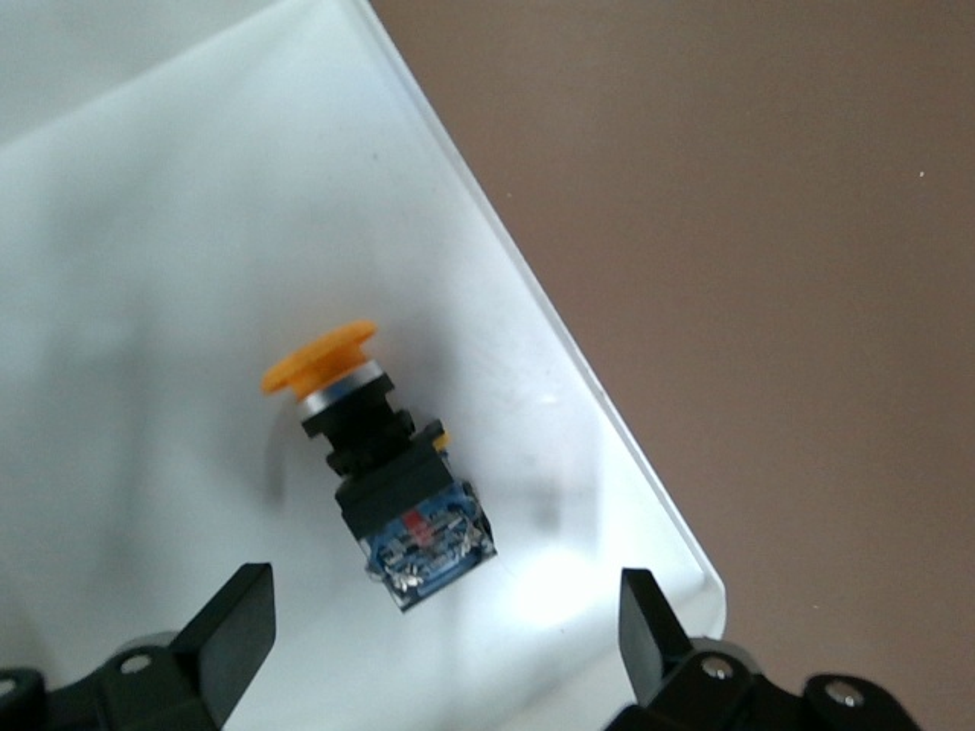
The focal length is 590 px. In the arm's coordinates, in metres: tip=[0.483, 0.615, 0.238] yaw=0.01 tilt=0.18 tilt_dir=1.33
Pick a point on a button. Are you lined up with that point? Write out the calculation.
Button: pixel (377, 459)
Going straight down, the gripper lands at: (452, 575)
Error right in the image ≈ -0.022 m
Error up in the image ≈ 0.034 m
Image right, in the arm's axes = (cos(yaw), sin(yaw)) = (cos(0.01), sin(0.01)) = (1.000, 0.010)
Image up, in the arm's axes = (-sin(yaw), cos(yaw)) = (-0.010, 1.000)
Move = error right · image right + error up · image up = -0.022 · (1.000, 0.010) + 0.034 · (-0.010, 1.000) = (-0.022, 0.034) m
Target = tip + move = (0.483, 0.615) + (-0.022, 0.034) = (0.461, 0.649) m
Length of the move = √((-0.022)² + 0.034²) = 0.040 m
Lined up (within 0.02 m)? 0.040 ≥ 0.02, so no
